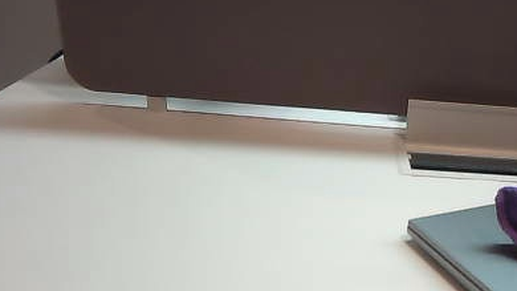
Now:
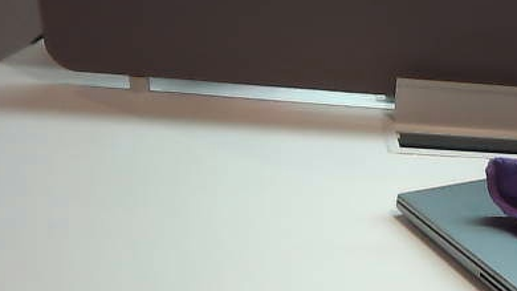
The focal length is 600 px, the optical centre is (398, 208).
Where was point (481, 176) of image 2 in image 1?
[491, 201]
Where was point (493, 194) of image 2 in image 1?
[503, 222]
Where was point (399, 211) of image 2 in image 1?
[410, 237]
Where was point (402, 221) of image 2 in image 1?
[412, 246]
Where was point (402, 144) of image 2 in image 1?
[413, 165]
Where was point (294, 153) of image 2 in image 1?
[308, 175]
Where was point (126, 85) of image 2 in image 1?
[144, 105]
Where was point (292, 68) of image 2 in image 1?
[306, 89]
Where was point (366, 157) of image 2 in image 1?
[378, 179]
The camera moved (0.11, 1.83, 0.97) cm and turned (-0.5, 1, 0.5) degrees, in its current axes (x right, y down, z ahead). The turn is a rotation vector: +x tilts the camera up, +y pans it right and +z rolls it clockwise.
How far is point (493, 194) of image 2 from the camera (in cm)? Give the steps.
In image 1: (503, 222)
Lens distortion: small
Corrected for the turn = (503, 222) rotated by (0.5, -1, -0.5) degrees = (492, 216)
Shift in y = 216 - 194 = 22 px
Pixels from centre = 216 - 208 = 8 px
Depth = (focal length * move down - pixels from centre * move ahead) / shift = (600 * 1.83 - 8 * 0.97) / 22 = (1098 - 7.76) / 22 = 1090.24 / 22 = 49.6 cm
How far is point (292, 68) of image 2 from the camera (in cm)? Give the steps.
In image 1: (306, 89)
Lens distortion: small
Corrected for the turn = (306, 89) rotated by (0.5, -1, -0.5) degrees = (294, 84)
Shift in y = 84 - 68 = 16 px
Pixels from centre = 84 - 208 = -124 px
Depth = (focal length * move down - pixels from centre * move ahead) / shift = (600 * 1.83 - (-124) * 0.97) / 16 = (1098 - (-120.28)) / 16 = 1218.28 / 16 = 76.1 cm
